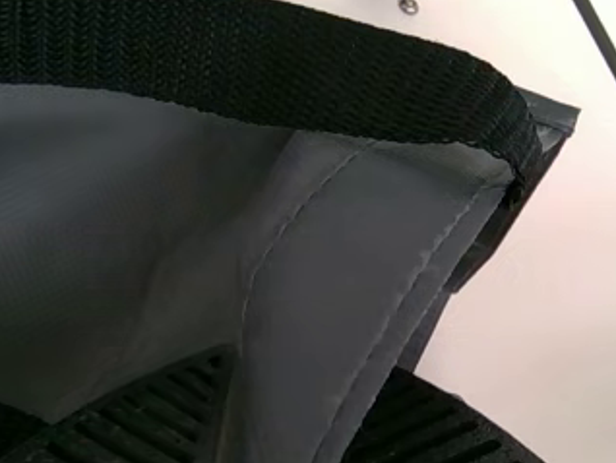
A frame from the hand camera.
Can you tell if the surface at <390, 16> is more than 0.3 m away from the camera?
yes
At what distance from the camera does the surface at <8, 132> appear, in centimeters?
32.4 cm
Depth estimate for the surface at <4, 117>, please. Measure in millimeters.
325 mm
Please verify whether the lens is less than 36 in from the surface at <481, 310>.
yes
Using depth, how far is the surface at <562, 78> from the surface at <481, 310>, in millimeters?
217 mm
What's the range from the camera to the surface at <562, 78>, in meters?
0.564 m
